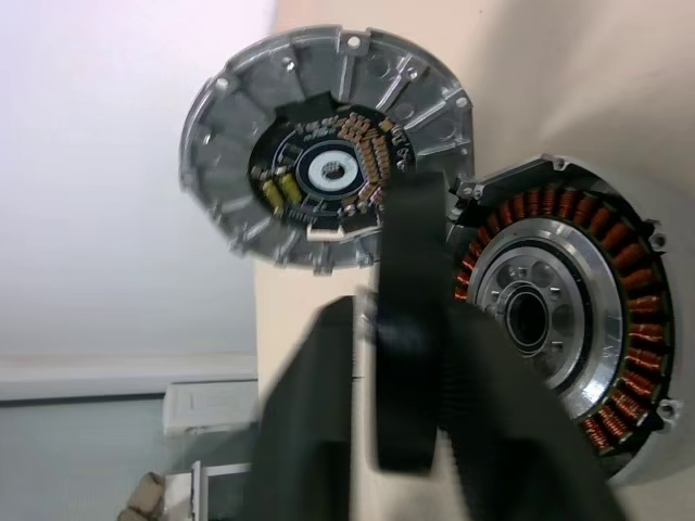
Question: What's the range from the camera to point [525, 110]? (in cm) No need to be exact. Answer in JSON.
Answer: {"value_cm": 16}

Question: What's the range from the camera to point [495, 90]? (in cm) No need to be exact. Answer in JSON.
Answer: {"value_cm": 18}

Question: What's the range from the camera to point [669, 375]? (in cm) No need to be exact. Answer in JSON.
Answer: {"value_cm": 9}

